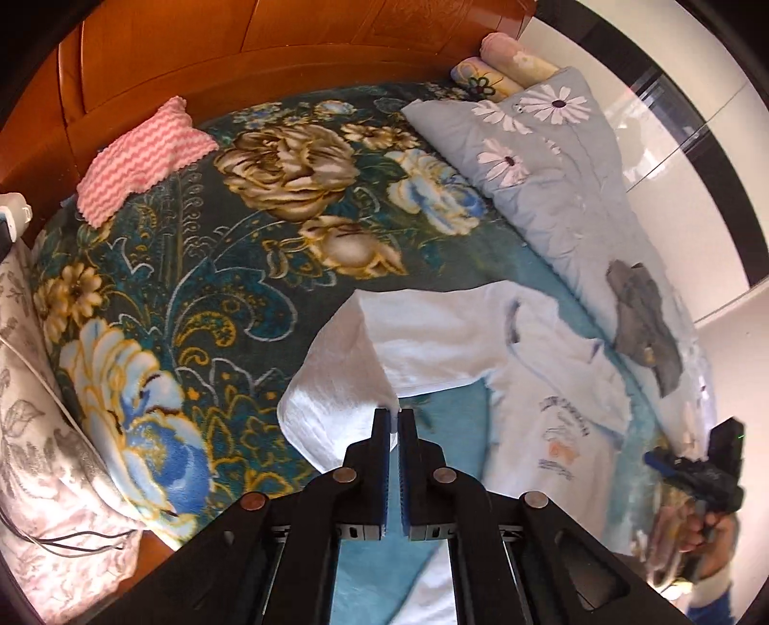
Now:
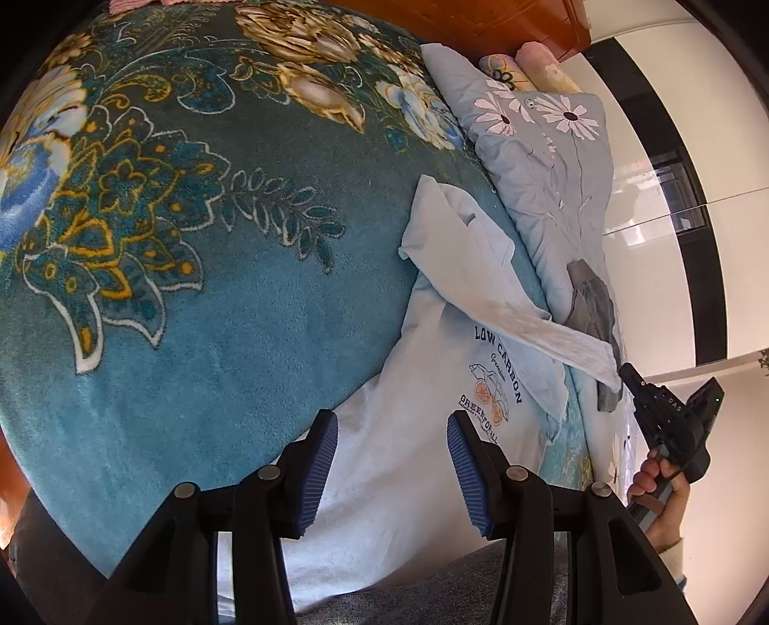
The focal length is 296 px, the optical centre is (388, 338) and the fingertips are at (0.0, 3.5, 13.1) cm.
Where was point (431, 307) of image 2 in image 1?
[506, 413]
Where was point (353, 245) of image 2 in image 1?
[442, 399]
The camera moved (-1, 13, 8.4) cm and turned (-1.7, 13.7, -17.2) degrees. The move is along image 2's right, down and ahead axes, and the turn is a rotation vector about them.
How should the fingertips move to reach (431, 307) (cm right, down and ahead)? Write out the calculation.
Match in image 1: (506, 413)
Lens distortion: too large to triangulate
Depth by eye ≈ 24.3 cm
Right of the camera = (x − centre x) × depth / focal length = (431 − 388) × 24.3 / 296 = 3.5 cm
Down from the camera = (y − centre y) × depth / focal length = (307 − 338) × 24.3 / 296 = -2.5 cm
From the fingertips = (right, down, depth) − fingertips = (3.5, -2.5, 24.3) − (0.0, 3.5, 13.1) = (3.5, -6.0, 11.2) cm
If I closed now, would that point be between the fingertips? no
